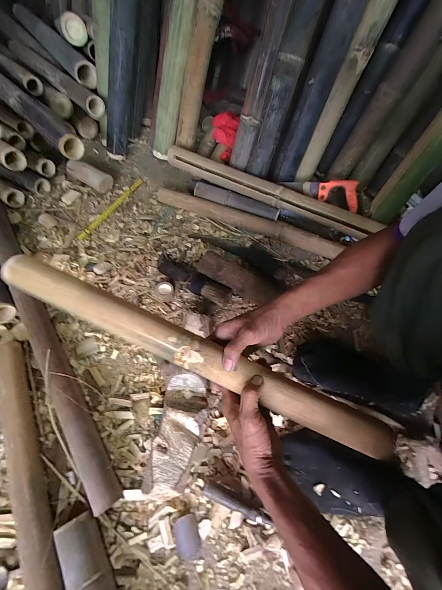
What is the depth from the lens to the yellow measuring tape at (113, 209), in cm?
80.4
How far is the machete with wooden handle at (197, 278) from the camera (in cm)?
65.9
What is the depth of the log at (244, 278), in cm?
64.3
